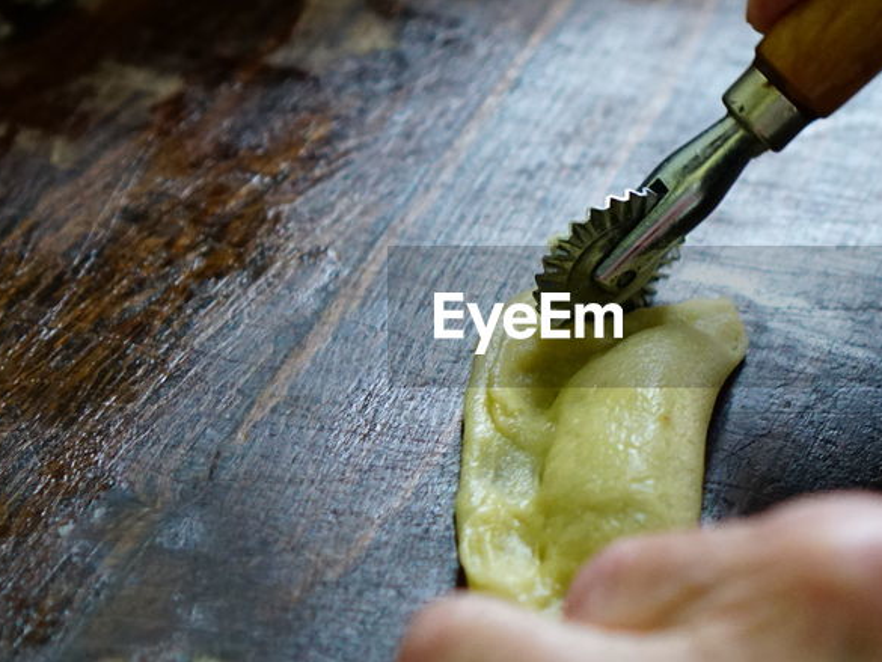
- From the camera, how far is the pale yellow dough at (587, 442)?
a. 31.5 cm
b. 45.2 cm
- b. 45.2 cm
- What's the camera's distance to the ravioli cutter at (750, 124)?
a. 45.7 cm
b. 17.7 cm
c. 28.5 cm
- a. 45.7 cm
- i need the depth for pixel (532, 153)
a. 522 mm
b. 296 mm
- a. 522 mm
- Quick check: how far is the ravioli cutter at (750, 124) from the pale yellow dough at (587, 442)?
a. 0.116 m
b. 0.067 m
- b. 0.067 m
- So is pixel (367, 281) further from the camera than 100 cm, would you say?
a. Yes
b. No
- b. No
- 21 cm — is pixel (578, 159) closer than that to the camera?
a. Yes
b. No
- b. No
